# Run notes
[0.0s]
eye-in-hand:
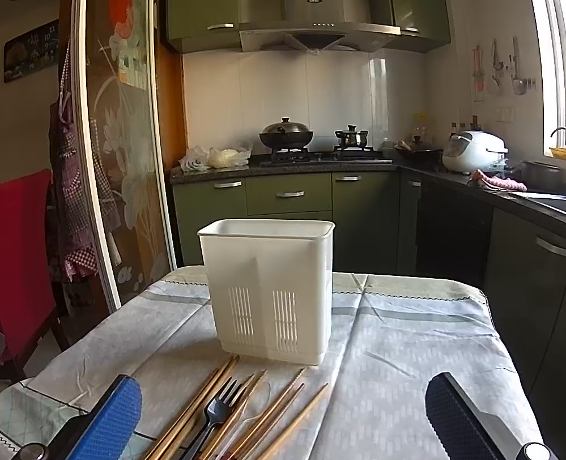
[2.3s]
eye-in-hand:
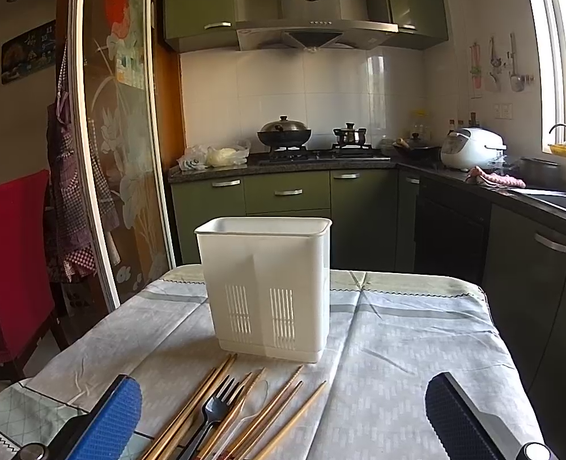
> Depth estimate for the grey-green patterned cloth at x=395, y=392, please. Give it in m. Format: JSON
{"result_m": 0.32}
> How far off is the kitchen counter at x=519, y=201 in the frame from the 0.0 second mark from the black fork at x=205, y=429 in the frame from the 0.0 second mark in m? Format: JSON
{"result_m": 1.07}
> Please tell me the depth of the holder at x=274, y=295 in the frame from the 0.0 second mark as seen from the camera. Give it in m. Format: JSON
{"result_m": 0.37}
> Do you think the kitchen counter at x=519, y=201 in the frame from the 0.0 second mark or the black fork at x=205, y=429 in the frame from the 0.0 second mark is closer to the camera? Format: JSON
{"result": "black fork"}
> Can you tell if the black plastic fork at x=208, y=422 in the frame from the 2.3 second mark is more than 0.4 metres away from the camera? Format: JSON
{"result": false}
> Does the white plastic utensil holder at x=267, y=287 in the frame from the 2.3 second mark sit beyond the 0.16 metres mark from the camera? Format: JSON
{"result": true}
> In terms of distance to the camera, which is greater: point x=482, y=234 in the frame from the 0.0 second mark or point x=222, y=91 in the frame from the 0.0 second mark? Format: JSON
{"result": "point x=222, y=91 in the frame from the 0.0 second mark"}
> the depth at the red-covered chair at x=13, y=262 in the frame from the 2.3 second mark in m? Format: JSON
{"result_m": 0.91}
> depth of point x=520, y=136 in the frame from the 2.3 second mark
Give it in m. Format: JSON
{"result_m": 1.46}
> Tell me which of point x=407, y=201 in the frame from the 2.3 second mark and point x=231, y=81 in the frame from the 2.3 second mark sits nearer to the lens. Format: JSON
{"result": "point x=407, y=201 in the frame from the 2.3 second mark"}
